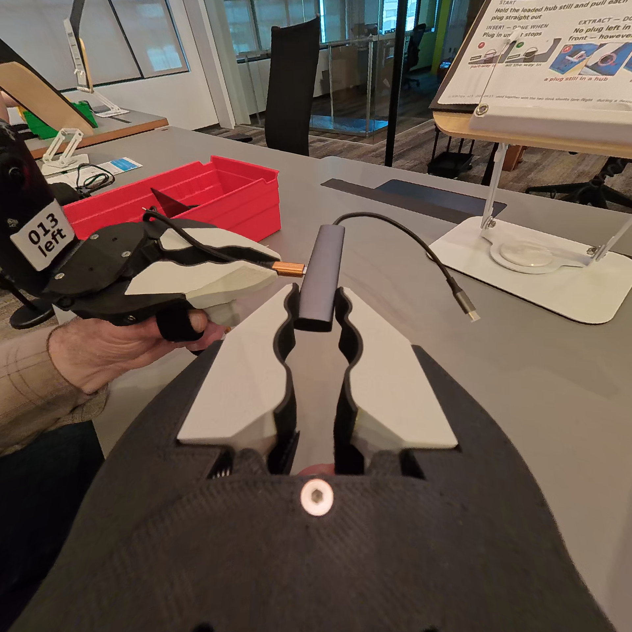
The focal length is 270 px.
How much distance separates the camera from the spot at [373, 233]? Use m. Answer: about 0.474 m
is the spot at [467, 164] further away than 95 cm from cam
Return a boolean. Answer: true
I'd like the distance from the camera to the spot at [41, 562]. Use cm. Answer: about 26.0 cm
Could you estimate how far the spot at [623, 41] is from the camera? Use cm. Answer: about 23.7 cm
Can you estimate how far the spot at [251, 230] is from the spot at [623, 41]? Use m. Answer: about 0.457 m
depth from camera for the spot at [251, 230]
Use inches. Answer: about 18.1 in
